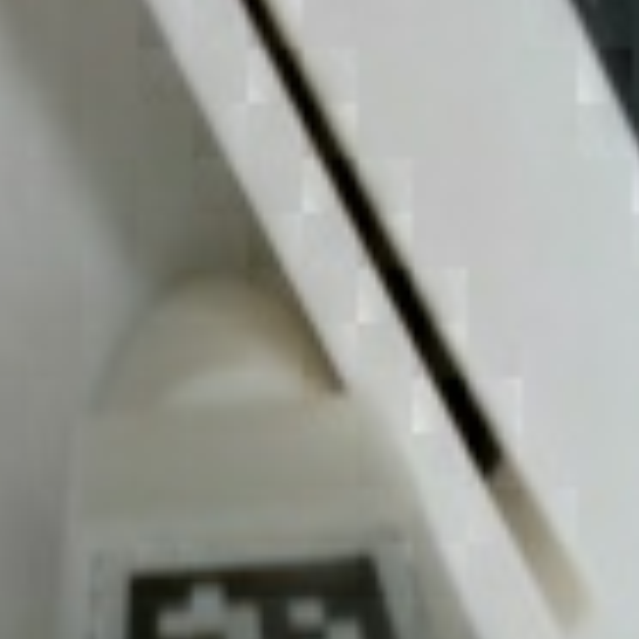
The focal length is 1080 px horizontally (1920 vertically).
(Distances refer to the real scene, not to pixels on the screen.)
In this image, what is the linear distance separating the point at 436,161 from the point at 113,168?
41 millimetres

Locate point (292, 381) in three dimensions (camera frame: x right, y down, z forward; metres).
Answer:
(-0.003, 0.004, 0.117)

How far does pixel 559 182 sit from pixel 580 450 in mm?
16

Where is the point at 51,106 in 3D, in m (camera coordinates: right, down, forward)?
(-0.031, -0.014, 0.126)

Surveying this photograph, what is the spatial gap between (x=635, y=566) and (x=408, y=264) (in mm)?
31

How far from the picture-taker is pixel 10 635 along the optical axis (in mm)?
133

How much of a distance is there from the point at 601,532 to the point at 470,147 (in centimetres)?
2.8

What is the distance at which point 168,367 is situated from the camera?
0.122 meters

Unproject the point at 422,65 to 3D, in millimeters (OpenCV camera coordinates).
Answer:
(10, -14, 108)

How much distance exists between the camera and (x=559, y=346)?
11.4 cm

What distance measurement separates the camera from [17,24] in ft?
0.409

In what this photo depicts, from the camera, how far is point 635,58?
0.459ft

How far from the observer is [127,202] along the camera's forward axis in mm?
129

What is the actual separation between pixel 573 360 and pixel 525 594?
0.015 metres

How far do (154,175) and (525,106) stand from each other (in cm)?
4.4

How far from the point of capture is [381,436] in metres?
0.110

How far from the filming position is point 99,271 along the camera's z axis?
0.130m

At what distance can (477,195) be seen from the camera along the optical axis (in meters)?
0.110
